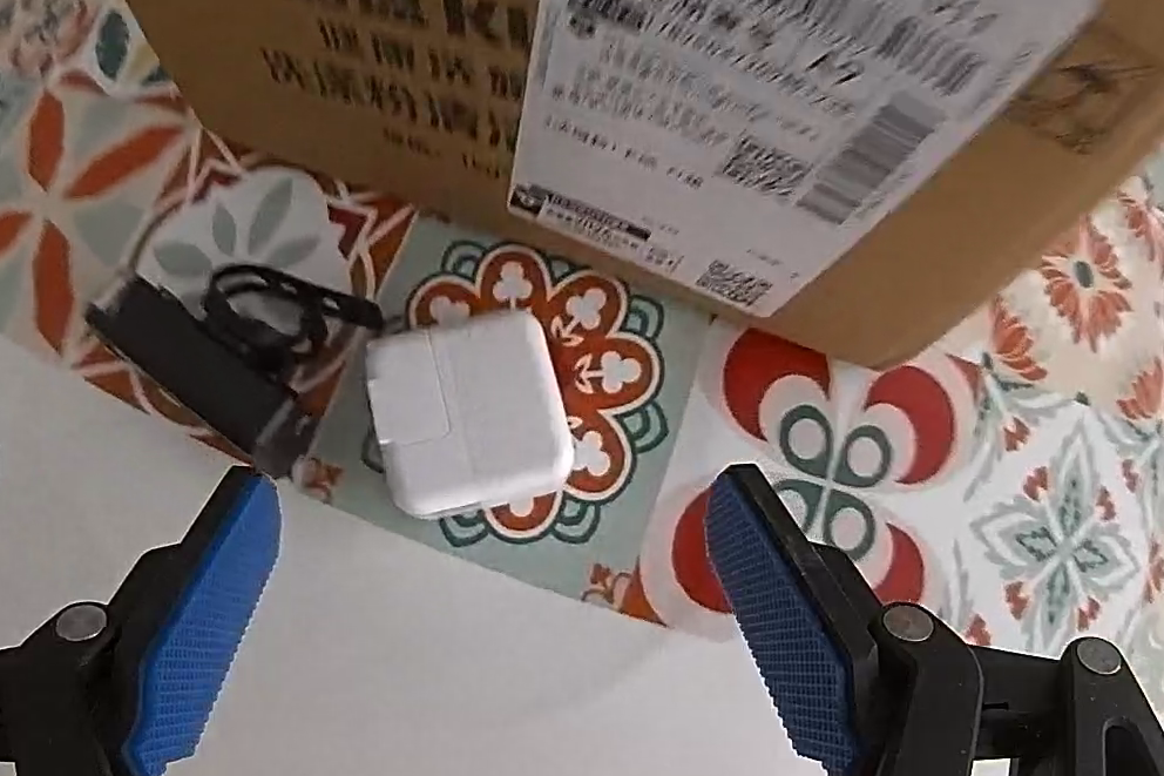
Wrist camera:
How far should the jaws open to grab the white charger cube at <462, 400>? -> I'd say 4.4 cm.
